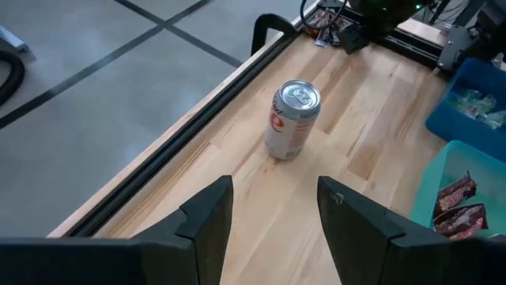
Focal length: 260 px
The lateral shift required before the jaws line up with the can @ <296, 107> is 42 millimeters right.
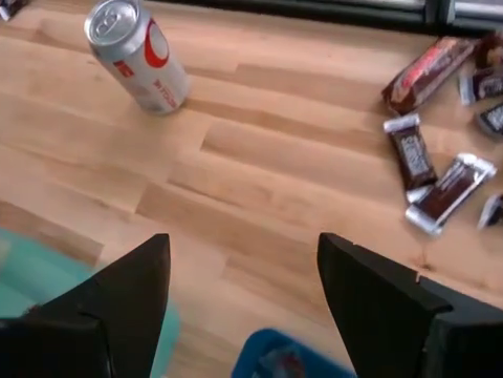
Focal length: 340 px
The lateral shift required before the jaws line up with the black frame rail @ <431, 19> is 201 millimeters right.
